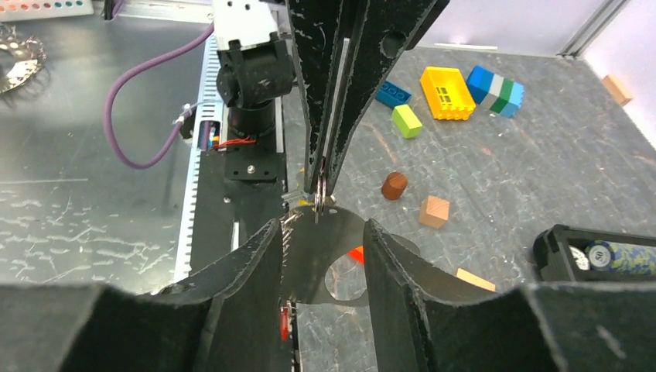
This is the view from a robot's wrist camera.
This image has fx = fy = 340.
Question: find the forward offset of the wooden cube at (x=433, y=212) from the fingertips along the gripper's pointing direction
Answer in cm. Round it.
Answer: 17 centimetres along the approach axis.

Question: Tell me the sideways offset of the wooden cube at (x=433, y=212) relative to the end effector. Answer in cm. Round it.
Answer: Roughly 14 centimetres right for the wooden cube at (x=433, y=212).

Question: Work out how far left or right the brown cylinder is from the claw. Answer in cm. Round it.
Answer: Approximately 9 centimetres right.

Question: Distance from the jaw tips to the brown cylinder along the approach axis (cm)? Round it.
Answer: 21 centimetres forward.

